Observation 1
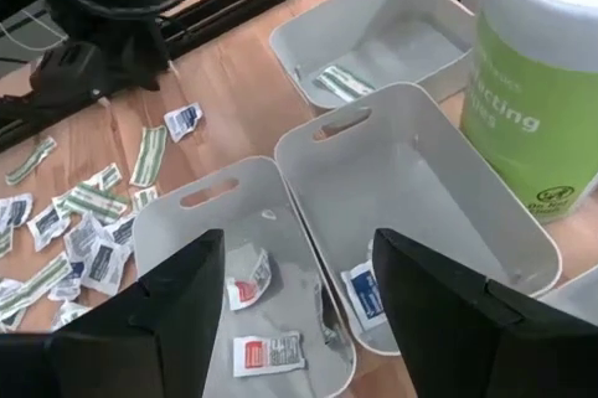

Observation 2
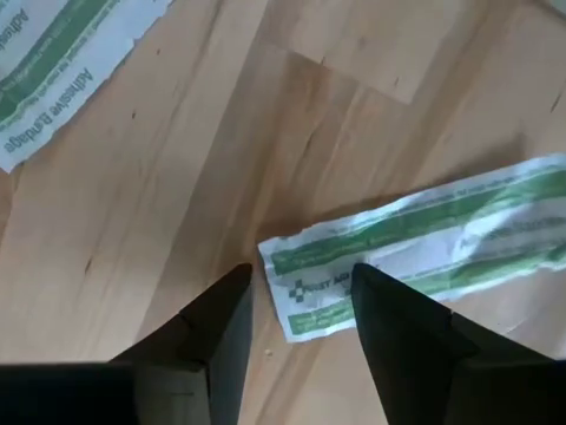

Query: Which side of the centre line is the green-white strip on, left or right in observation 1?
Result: left
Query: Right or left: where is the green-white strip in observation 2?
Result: right
